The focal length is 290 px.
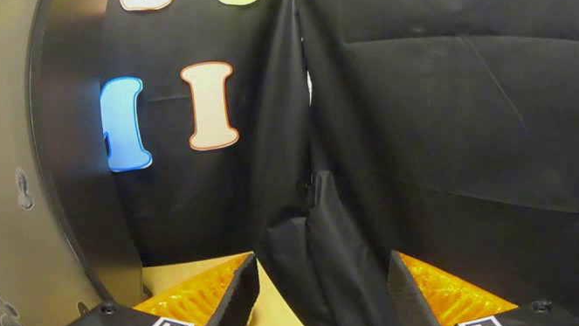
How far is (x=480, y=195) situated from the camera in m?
0.456

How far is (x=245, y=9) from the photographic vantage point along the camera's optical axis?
2.590 feet

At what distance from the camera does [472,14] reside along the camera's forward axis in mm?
388

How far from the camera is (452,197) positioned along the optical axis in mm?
510

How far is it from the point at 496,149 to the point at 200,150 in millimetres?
784

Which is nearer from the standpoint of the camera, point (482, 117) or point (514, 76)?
point (514, 76)

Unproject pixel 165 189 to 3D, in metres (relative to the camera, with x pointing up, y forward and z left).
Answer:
(-0.097, 0.810, 0.388)

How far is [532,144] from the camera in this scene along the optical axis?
0.356m

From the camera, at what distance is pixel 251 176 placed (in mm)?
952

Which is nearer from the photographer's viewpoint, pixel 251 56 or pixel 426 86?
pixel 426 86

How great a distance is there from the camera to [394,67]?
1.846 ft

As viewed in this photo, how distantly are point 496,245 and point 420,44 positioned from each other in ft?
1.692

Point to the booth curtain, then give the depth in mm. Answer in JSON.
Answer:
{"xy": [505, 108], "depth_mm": 388}

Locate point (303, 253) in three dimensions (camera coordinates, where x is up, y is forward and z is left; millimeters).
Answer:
(-381, 981, -44)

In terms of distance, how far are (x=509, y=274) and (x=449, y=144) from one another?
0.362 metres

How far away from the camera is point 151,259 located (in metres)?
0.834

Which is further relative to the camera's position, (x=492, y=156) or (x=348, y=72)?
(x=348, y=72)

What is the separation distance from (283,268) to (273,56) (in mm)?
874
